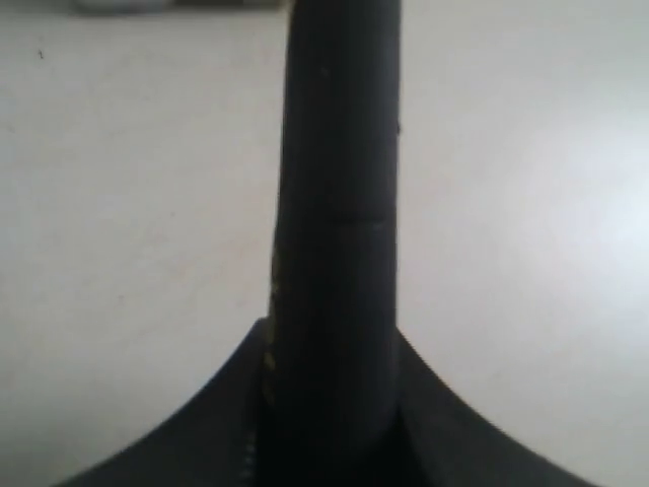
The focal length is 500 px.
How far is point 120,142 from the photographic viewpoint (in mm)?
166

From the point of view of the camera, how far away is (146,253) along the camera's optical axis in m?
0.16

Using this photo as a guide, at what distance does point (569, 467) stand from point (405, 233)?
0.349 feet

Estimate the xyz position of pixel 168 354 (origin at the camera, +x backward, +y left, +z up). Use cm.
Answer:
(-15.6, 4.8, -4.2)

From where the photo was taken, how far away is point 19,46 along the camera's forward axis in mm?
164

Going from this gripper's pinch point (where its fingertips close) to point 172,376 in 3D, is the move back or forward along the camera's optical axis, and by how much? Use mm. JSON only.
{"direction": "forward", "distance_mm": 35}

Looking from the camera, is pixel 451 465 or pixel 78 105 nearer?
pixel 451 465

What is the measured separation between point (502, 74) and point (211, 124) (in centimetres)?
13.1

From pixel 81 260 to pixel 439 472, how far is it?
13.1 cm

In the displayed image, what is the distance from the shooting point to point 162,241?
163 mm

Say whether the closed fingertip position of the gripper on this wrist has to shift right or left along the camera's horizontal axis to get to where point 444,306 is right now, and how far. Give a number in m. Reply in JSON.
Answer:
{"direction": "right", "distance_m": 0.044}

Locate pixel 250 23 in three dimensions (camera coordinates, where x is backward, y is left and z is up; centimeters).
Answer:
(-19.1, 2.7, 7.5)

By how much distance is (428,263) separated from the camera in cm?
19.0

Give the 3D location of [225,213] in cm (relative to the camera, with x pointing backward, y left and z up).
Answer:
(-17.1, 3.3, 0.2)

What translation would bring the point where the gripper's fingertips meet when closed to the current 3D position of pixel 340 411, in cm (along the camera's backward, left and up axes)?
(4.7, -0.1, 0.4)

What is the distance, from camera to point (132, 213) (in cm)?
16.2

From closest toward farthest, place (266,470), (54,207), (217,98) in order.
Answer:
(266,470)
(54,207)
(217,98)

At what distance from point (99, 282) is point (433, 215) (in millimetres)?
121

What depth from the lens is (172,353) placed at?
15.6cm

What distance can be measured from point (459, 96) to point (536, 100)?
0.04m

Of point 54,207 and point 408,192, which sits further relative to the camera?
point 408,192

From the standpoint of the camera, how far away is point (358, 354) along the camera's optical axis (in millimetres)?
73

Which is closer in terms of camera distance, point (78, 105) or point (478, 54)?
point (78, 105)

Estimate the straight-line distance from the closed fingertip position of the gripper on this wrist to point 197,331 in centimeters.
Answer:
5.8

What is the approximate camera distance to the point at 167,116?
6.82 inches

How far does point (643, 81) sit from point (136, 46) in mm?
234

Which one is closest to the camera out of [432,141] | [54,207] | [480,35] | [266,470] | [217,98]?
[266,470]
